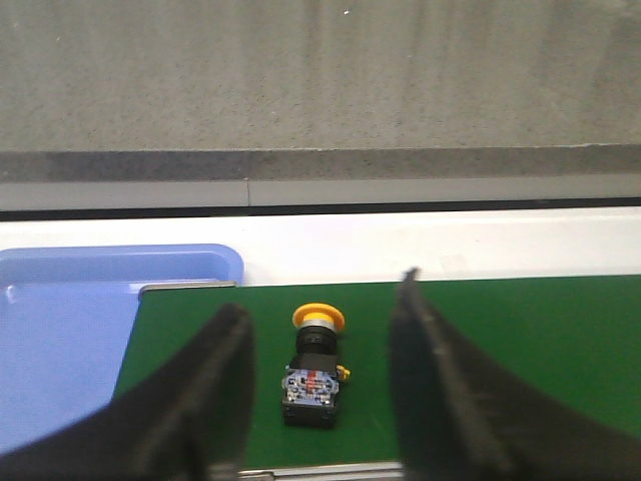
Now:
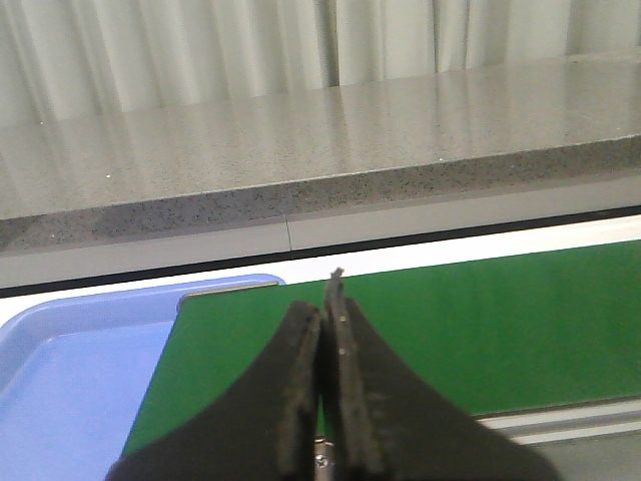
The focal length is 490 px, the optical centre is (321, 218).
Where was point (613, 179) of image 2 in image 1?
[559, 177]
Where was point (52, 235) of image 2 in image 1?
[5, 172]
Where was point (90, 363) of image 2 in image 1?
[53, 320]
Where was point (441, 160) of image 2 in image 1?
[405, 146]
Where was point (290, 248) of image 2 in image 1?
[249, 204]
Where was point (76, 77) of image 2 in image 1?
out of view
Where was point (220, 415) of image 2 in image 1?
on the gripper
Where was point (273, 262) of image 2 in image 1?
[231, 216]
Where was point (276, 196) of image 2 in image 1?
[240, 161]
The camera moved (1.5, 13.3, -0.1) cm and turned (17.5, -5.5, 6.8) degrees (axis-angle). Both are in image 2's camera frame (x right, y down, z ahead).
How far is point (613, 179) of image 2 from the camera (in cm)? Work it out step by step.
In image 1: (559, 177)
Lens distortion: small
With the camera's turn undone = (559, 177) rotated by (-17.5, 5.5, -6.8) degrees = (626, 297)
Shift in y = 297 − 179 = 118 px
Pixels from centre = 297 − 218 = 79 px
Depth = (focal length × move down − pixels from centre × move ahead) ÷ shift = (490 × 13.3 − 79 × (-0.1)) ÷ 118 = (6517 − (-7.9)) ÷ 118 = 6524.9 ÷ 118 = 55.3 cm
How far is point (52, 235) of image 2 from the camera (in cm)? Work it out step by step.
In image 1: (5, 172)
Lens distortion: small
With the camera's turn undone = (5, 172) rotated by (-17.5, 5.5, -6.8) degrees = (66, 356)
Shift in y = 356 − 235 = 121 px
Pixels from centre = 356 − 218 = 138 px
Depth = (focal length × move down − pixels from centre × move ahead) ÷ shift = (490 × 13.3 − 138 × (-0.1)) ÷ 121 = (6517 − (-13.8)) ÷ 121 = 6530.8 ÷ 121 = 54.0 cm
